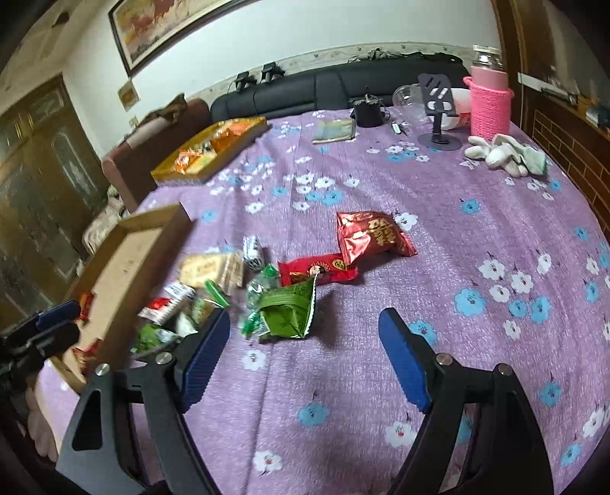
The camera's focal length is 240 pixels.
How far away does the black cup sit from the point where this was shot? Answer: roughly 404 mm
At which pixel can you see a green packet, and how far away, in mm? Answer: [290, 312], 163 mm
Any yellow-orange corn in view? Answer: no
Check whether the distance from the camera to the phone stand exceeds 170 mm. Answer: yes
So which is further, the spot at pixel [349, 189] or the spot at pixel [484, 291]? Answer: the spot at pixel [349, 189]
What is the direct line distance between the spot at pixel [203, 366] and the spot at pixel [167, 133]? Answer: roughly 1663 mm
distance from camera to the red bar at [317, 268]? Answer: roughly 192 mm
